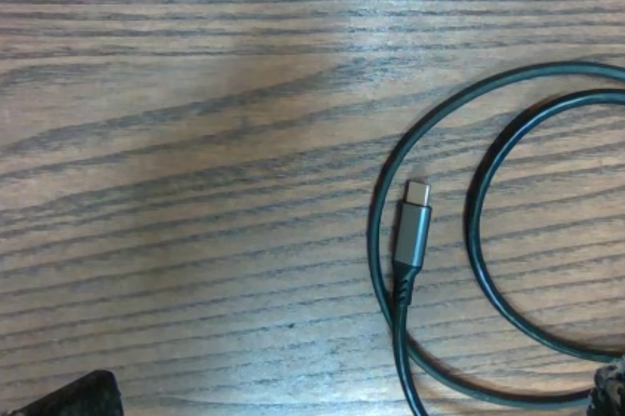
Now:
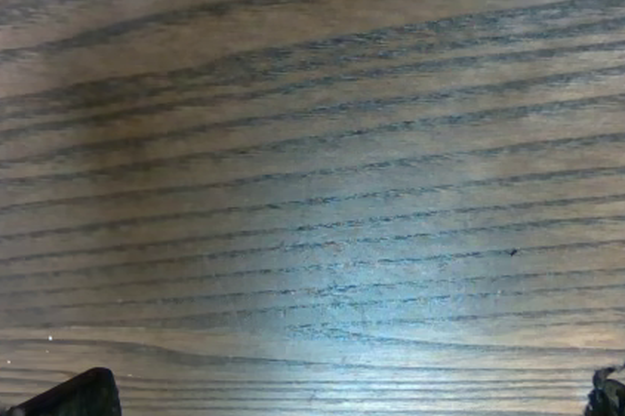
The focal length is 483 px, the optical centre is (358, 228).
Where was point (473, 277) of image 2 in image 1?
[264, 347]
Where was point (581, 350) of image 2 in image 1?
[366, 402]
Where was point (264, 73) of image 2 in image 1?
[86, 207]
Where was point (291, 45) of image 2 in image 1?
[103, 188]
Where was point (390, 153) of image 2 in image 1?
[183, 257]
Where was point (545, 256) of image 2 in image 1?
[315, 327]
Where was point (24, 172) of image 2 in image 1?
out of view
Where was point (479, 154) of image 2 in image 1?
[248, 255]
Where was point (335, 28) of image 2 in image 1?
[133, 177]
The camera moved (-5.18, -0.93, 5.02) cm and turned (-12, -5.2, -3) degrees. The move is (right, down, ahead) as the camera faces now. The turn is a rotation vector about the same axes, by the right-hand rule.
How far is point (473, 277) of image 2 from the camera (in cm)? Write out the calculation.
Match in image 1: (264, 347)
Lens distortion: small
Corrected for the turn = (264, 347) rotated by (12, 5.2, 3) degrees = (308, 239)
Disparity in x = 308 - 473 = -165 px
Pixels from centre = 308 - 358 = -50 px
Depth = (focal length * move right - pixels from centre * move ahead) / disparity = (483 * (-5.18) - (-50) * 5.02) / (-165) = (-2501.94 - (-251)) / (-165) = -2250.94 / (-165) = 13.6 cm
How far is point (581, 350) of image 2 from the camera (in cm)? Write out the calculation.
Match in image 1: (366, 402)
Lens distortion: small
Corrected for the turn = (366, 402) rotated by (12, 5.2, 3) degrees = (402, 296)
Disparity in x = 402 - 581 = -179 px
Pixels from centre = 402 - 358 = 44 px
Depth = (focal length * move right - pixels from centre * move ahead) / disparity = (483 * (-5.18) - 44 * 5.02) / (-179) = (-2501.94 - 220.88) / (-179) = -2722.82 / (-179) = 15.2 cm
